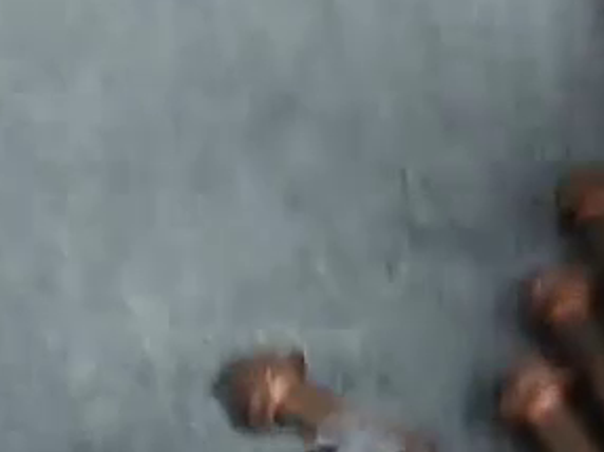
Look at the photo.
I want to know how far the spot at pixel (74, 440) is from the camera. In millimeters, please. 213
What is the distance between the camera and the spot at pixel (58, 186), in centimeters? 26.5
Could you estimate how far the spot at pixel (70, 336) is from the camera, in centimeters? 23.1
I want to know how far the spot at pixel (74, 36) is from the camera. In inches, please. 12.0
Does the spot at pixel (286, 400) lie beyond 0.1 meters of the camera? yes
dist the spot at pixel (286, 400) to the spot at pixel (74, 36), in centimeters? 15.5
